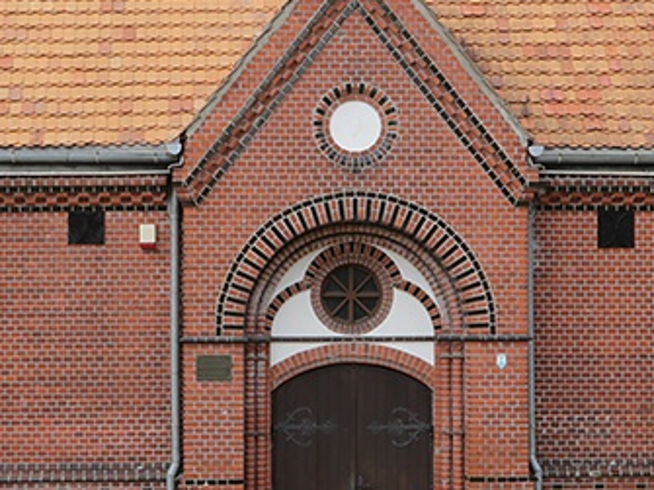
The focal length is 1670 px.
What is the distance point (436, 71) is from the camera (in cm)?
1824

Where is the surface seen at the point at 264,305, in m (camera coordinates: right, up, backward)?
(-0.69, -0.67, -18.58)

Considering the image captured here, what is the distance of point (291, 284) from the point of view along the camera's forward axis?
734 inches

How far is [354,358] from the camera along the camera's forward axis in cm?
1861

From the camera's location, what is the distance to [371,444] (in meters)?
18.6

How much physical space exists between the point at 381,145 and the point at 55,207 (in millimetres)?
3736

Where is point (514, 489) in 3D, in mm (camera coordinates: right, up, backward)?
(2028, -2641, -18068)

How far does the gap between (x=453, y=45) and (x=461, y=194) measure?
162 cm

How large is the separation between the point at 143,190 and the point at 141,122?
32.8 inches

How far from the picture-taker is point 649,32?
2002 cm

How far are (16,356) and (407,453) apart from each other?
4.51 metres

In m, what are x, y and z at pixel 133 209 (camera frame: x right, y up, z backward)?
(-2.17, 0.39, -18.78)

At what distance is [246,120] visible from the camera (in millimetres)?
18282

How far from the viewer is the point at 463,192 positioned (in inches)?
720

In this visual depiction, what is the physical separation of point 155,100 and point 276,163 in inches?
72.4

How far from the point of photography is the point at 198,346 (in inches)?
718

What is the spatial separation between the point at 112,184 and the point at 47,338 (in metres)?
1.88

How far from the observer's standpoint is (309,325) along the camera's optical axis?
18.6m
